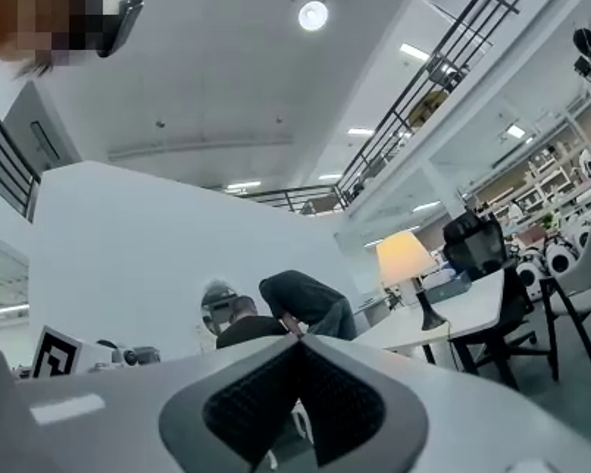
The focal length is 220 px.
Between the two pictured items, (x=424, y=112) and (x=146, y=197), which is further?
(x=424, y=112)

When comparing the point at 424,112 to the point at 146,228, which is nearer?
the point at 146,228

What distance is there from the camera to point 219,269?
8.172 feet

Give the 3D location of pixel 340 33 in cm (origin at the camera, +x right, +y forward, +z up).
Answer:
(87.7, 350.8, 419.1)

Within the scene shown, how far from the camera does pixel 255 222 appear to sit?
293.3 centimetres

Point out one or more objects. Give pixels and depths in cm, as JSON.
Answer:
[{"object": "lamp", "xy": [400, 262], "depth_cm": 71.8}]

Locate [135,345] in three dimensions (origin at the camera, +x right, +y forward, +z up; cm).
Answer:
(-150.3, 174.5, -103.6)

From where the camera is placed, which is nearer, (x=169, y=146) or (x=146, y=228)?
(x=146, y=228)

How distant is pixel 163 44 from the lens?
3004mm

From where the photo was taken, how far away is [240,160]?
20.582ft

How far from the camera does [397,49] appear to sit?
12.211 ft

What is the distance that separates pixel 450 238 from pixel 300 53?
469.1 centimetres

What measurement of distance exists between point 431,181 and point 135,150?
668.7 centimetres

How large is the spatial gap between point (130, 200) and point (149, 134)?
3493 mm

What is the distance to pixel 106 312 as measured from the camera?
1726 mm

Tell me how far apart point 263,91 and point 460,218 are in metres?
4.898

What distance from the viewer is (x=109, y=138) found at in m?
4.247

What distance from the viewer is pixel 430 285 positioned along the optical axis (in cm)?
105.5
